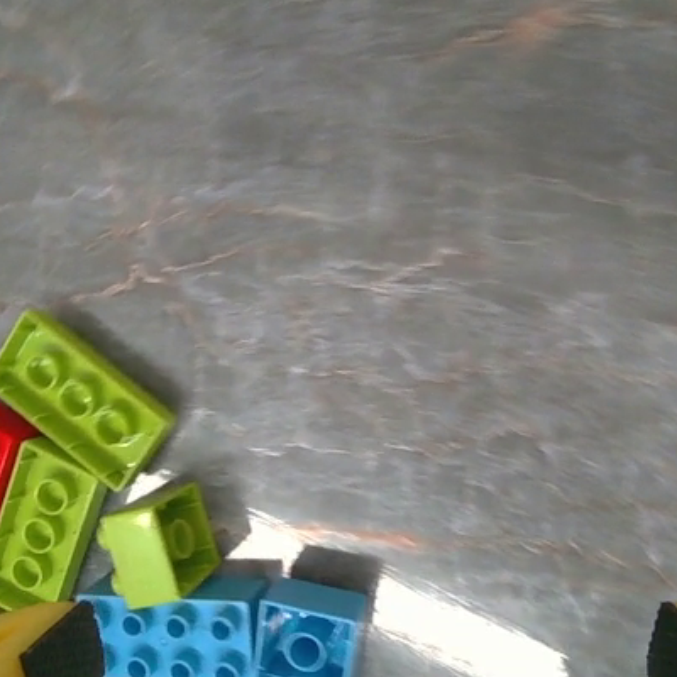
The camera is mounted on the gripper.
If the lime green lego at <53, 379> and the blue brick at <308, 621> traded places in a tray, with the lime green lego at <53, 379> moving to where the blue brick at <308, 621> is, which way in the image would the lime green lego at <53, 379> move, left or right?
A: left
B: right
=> B
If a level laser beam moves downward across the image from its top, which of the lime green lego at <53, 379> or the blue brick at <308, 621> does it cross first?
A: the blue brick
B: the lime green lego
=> B
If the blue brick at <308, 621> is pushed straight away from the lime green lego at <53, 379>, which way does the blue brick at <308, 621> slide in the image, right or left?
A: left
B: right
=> B
